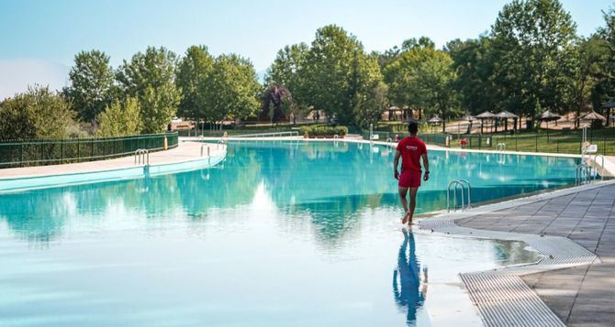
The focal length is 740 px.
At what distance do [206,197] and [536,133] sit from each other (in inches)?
2049

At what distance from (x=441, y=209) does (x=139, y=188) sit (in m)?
12.0

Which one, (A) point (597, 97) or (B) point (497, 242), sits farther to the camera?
(A) point (597, 97)

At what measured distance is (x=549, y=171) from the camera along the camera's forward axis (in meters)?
34.9

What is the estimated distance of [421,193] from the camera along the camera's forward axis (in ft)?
79.9

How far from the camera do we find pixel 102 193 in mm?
24812

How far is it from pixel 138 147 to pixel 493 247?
115 feet

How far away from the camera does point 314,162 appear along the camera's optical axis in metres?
42.2

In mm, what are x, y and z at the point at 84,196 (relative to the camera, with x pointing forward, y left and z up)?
(23922, 7214, -1071)

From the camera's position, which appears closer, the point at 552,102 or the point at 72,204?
the point at 72,204

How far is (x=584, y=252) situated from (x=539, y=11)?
222 ft

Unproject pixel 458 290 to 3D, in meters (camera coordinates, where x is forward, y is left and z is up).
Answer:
(9.42, -1.93, -1.63)

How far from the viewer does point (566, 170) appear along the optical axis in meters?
35.3

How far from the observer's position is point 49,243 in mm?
14422

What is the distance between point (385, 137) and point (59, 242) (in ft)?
218

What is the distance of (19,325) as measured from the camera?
8344 mm

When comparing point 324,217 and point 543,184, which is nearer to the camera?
point 324,217

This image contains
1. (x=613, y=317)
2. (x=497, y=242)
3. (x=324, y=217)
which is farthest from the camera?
(x=324, y=217)

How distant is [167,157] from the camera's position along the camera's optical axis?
140 ft

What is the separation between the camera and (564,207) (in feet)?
57.7

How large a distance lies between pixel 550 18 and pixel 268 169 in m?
47.3

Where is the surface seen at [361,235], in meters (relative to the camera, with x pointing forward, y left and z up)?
(14.80, -1.08, -1.45)

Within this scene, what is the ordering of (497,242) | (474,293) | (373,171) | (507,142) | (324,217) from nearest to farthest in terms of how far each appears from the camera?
(474,293) < (497,242) < (324,217) < (373,171) < (507,142)
